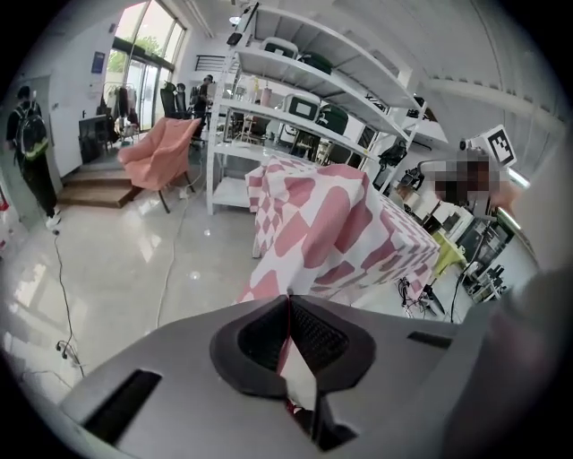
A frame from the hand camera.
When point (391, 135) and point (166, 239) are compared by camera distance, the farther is point (391, 135).
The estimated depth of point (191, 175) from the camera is 1482 mm.
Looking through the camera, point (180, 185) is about 1450 mm away.
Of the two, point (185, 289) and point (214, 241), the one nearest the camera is point (185, 289).
